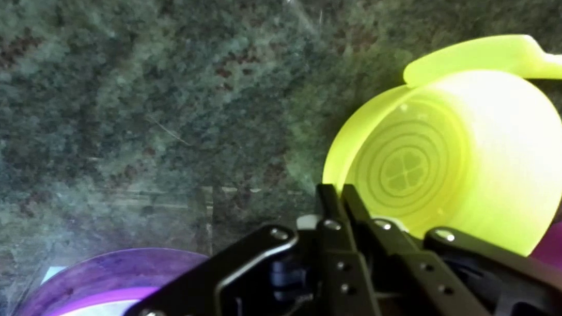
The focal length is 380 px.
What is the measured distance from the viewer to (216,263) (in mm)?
105

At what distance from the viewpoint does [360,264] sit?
0.326 ft

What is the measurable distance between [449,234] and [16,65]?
0.609ft

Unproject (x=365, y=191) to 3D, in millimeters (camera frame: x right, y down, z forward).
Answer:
(49, 19, 221)

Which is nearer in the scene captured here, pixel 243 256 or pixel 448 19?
pixel 243 256

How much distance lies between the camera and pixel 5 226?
18.8cm

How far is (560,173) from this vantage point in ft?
0.614

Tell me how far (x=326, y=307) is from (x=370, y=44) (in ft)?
0.485

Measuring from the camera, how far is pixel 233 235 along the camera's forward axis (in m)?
0.219

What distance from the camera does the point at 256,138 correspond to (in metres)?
0.199

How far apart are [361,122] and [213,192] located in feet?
0.284

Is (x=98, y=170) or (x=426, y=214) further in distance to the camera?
(x=426, y=214)

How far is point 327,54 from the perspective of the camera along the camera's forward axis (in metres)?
0.191

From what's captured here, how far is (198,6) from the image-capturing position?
0.170 m

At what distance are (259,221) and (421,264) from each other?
0.425ft

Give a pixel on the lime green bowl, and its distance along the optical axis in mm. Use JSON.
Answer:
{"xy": [505, 153], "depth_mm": 207}

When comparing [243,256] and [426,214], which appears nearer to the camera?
[243,256]

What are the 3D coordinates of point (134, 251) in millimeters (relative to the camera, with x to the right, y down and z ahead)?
(-83, 53, 209)
